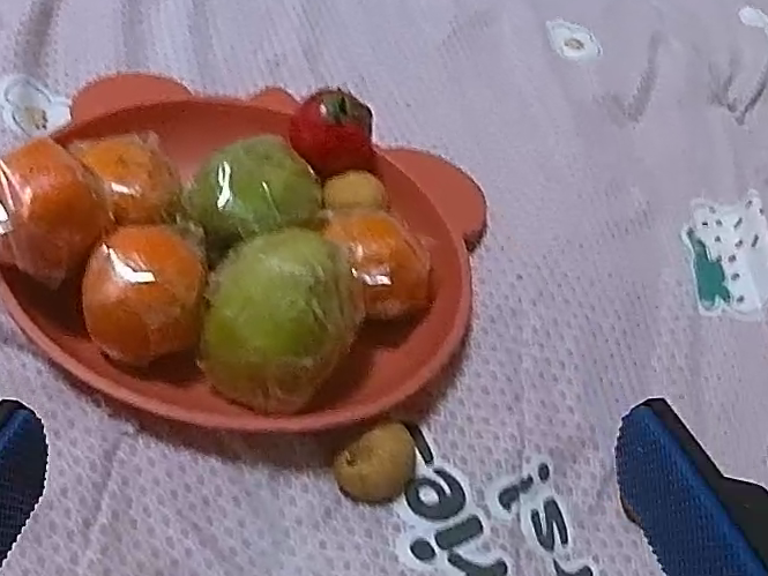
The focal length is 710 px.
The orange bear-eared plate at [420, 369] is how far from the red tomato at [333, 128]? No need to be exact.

Approx. 9 centimeters.

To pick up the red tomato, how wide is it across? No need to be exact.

Approx. 3 centimeters.

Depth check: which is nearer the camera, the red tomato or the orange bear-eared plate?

The orange bear-eared plate.

